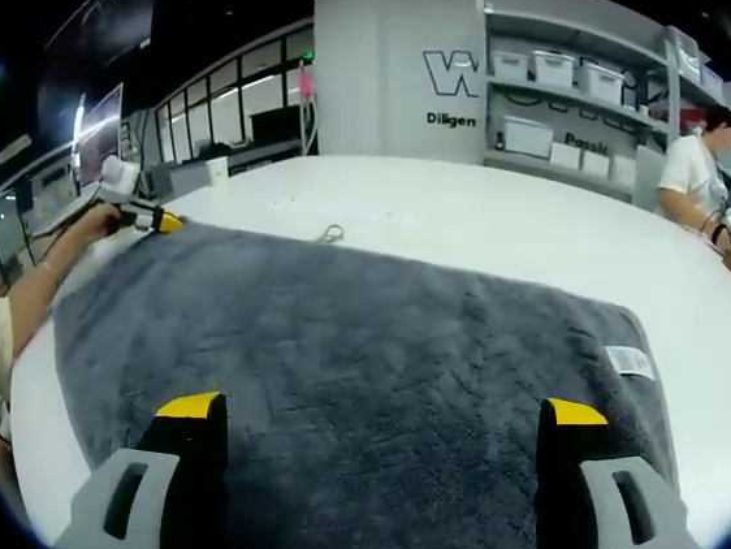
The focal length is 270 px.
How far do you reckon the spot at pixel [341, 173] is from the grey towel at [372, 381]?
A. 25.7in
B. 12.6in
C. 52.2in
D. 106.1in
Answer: A. 25.7in
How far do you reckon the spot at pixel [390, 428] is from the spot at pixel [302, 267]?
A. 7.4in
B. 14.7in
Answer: A. 7.4in
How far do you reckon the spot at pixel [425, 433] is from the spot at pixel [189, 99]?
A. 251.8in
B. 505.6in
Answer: A. 251.8in
